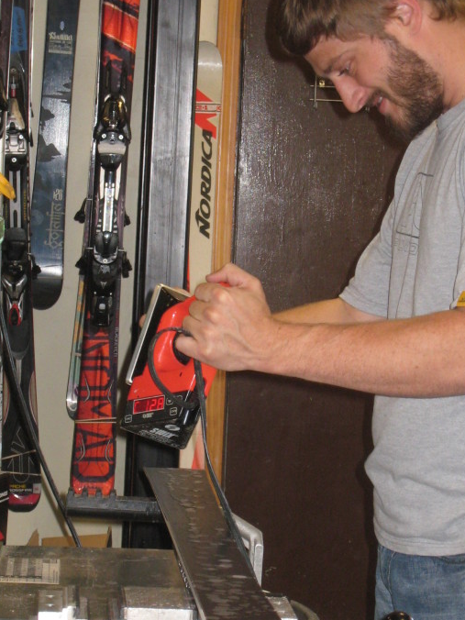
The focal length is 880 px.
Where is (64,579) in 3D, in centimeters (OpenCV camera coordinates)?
(-24, 38, 123)

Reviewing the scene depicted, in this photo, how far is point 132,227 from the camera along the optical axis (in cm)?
310

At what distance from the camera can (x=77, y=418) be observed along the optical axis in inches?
116

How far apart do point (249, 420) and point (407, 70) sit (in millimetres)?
1811

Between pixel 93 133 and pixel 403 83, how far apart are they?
5.65 feet

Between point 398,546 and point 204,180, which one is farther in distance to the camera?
point 204,180

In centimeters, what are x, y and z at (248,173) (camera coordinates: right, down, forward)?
(5, -46, 300)

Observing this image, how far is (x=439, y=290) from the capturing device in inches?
50.7

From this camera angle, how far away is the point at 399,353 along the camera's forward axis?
113cm

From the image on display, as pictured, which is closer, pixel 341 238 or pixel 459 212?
pixel 459 212

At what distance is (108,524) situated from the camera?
124 inches

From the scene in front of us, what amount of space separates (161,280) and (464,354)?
1.50 meters

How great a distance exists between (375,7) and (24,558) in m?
1.00

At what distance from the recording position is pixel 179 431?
4.92 ft

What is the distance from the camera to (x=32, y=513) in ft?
10.2

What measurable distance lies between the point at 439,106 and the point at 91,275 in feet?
5.45

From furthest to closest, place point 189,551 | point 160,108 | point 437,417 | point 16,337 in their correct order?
point 16,337 > point 160,108 > point 437,417 > point 189,551

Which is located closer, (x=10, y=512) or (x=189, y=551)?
(x=189, y=551)

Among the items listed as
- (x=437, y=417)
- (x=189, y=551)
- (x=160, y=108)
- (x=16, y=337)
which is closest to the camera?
(x=189, y=551)

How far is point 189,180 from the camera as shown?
249 centimetres

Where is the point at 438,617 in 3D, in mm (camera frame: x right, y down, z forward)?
(297, 444, 1243)

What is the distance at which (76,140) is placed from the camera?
10.2 ft

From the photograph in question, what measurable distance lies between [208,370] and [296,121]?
65.4 inches
